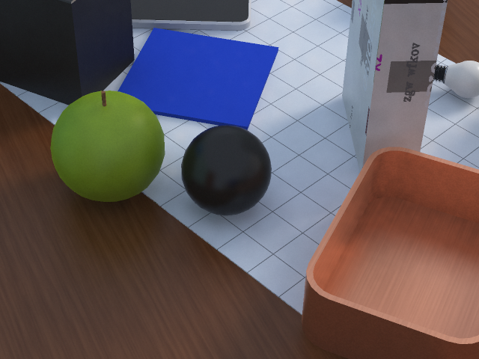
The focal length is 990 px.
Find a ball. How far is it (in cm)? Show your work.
Position in the image: (226, 170)
Endpoints: (181, 170), (271, 170)
Span in pixels = 271 - 181 = 90 px
Real span: about 5.5 cm
Depth = focal length * real span / span in pixels = 990 * 5.5 / 90 = 60.5 cm
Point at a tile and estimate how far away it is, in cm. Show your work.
Position in the image: (200, 77)
Endpoints: (131, 67), (262, 88)
Span in pixels = sqrt((262 - 131)^2 + (88 - 67)^2) = 133 px
Real span: about 10.1 cm
Depth = focal length * real span / span in pixels = 990 * 10.1 / 133 = 75.2 cm
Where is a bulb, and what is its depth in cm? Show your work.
Position in the image: (460, 78)
Endpoints: (456, 63), (456, 93)
Span in pixels = 93 - 63 = 30 px
Real span: about 2.1 cm
Depth = focal length * real span / span in pixels = 990 * 2.1 / 30 = 69.3 cm
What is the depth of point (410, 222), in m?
0.628
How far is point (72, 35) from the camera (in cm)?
66.9
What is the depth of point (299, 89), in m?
0.735
